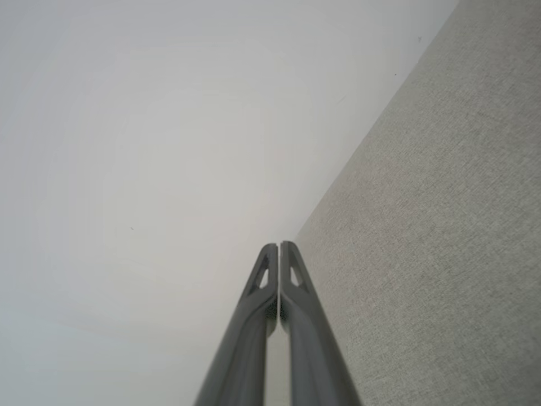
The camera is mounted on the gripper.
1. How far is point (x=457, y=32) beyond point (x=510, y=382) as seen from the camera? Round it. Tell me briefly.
The additional distance from the camera to point (x=457, y=32), beyond point (x=510, y=382), is 0.15m.
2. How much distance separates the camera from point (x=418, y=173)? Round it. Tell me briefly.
The depth of point (x=418, y=173) is 0.25m.
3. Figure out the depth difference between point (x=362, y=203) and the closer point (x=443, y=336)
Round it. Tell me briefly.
Point (x=362, y=203) sits deeper in the scene than point (x=443, y=336), by 0.14m.
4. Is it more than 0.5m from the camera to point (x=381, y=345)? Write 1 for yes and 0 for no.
0
